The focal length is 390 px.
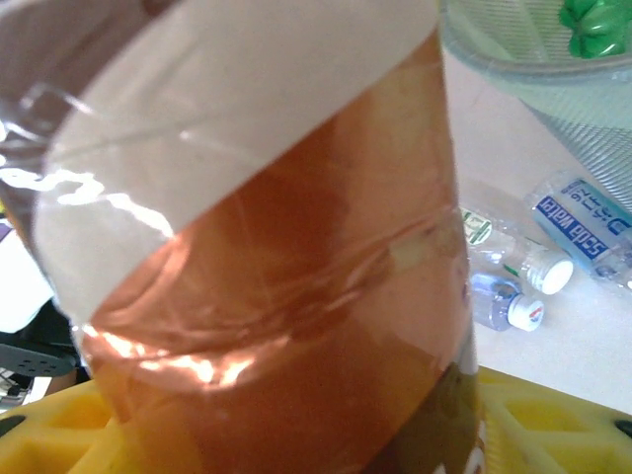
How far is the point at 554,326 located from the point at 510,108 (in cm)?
29.6

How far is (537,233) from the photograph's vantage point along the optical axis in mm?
405

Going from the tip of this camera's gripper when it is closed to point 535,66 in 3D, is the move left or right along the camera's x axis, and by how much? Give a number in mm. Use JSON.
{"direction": "right", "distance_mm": 93}

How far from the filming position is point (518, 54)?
281mm

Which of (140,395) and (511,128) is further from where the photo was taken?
(511,128)

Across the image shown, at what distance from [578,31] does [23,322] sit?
1.713 ft

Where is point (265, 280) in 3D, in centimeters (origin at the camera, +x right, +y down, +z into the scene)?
(-0.7, 0.7, 5.9)

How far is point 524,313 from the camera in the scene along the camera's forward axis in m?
0.362

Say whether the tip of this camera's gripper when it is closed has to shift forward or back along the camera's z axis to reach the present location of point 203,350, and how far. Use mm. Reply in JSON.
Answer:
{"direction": "back", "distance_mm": 34}

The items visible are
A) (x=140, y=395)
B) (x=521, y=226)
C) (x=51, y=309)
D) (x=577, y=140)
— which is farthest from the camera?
(x=521, y=226)

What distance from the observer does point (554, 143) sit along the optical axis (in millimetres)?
448

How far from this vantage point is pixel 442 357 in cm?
7.1

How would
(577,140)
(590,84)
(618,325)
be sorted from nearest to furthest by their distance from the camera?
(590,84)
(577,140)
(618,325)

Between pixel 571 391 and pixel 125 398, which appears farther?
pixel 571 391

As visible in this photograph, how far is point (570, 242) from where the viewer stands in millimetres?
341

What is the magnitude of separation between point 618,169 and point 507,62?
11.5cm

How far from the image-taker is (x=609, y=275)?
313 mm

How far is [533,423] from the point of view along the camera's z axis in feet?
0.237

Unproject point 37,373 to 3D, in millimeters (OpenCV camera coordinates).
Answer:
(-286, 141, 396)

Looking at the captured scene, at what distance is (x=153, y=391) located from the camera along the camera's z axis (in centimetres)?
6.1

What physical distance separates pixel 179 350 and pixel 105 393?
0.017 m

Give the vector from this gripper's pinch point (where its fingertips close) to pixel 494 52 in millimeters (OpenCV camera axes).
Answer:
(89, -126, 99)

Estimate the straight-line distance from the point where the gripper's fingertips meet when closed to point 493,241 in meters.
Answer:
0.361

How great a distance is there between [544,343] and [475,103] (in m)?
0.356

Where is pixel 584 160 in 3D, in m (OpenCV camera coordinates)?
(0.179, -0.051, 0.255)

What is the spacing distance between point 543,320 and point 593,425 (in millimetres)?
375
